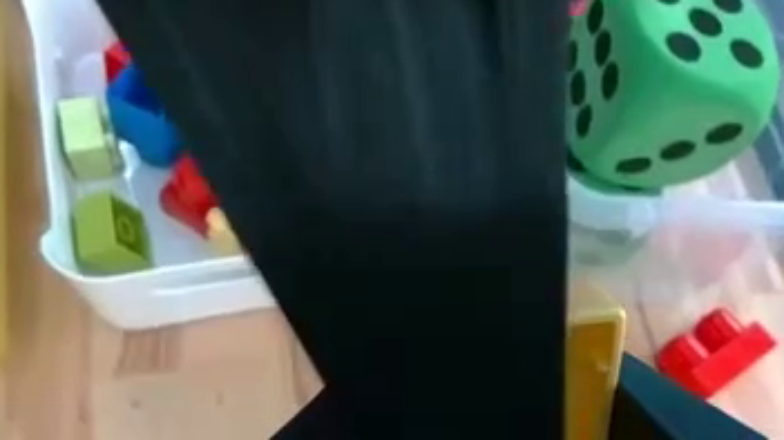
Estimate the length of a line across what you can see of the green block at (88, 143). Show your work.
True size ≈ 4.2 cm
Endpoints: (78, 100), (97, 178)
Apparent size = √((97 - 78)² + (178 - 100)²) = 80 px
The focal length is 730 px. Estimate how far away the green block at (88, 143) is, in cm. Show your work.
Depth = focal length · true size / apparent size = 730 · 4.2 / 80 = 38.3 cm
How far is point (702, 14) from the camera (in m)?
0.328
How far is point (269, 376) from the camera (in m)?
0.378
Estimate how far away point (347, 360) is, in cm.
6.4
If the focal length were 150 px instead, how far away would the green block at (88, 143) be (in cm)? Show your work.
Depth = focal length · true size / apparent size = 150 · 4.2 / 80 = 7.9 cm
